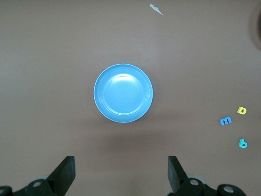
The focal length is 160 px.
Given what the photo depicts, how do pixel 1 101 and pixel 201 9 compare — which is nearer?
pixel 201 9

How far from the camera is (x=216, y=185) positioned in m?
0.584

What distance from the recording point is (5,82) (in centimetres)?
55.0

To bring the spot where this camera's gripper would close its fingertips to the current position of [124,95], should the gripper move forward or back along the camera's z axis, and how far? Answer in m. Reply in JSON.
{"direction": "forward", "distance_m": 0.383}

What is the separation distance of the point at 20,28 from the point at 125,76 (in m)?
0.390

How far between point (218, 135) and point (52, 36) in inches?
26.56

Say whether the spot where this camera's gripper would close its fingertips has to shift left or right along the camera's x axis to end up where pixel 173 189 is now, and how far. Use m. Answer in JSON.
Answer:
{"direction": "right", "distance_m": 0.045}

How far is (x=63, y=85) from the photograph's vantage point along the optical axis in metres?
0.549

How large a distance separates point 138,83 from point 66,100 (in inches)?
10.15

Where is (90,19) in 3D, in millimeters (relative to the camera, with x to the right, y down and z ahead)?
(-138, -271, 527)

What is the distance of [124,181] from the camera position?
1.915 feet

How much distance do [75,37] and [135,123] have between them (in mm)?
360

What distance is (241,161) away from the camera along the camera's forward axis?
1.888 ft

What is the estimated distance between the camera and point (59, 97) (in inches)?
21.80

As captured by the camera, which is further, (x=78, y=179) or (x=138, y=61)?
(x=78, y=179)

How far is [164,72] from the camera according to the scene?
21.40 inches

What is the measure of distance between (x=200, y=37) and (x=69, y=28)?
443mm

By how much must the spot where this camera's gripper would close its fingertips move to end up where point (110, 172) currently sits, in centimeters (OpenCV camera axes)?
(-6.6, 20.4, 41.6)

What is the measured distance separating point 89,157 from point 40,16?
513 mm

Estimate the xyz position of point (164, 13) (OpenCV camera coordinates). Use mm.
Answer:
(111, -289, 524)

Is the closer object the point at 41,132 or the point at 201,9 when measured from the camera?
the point at 201,9

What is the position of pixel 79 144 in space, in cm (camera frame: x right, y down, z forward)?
(-18.8, 16.1, 57.0)

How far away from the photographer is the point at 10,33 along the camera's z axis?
1.748 feet

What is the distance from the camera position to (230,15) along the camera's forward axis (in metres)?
0.523

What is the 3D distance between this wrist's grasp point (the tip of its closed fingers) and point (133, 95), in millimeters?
390
